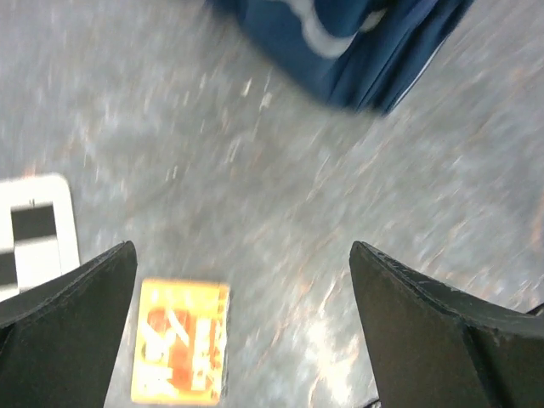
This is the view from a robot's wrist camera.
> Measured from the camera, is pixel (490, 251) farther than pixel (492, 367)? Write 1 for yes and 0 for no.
1
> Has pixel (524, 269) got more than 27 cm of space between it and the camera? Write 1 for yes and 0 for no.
1
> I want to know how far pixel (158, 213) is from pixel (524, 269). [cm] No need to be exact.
42 cm
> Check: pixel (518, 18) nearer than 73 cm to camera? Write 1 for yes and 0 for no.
1
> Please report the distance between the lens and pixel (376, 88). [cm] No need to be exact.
37 cm
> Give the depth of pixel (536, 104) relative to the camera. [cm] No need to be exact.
48 cm
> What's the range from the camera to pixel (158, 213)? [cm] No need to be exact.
35 cm
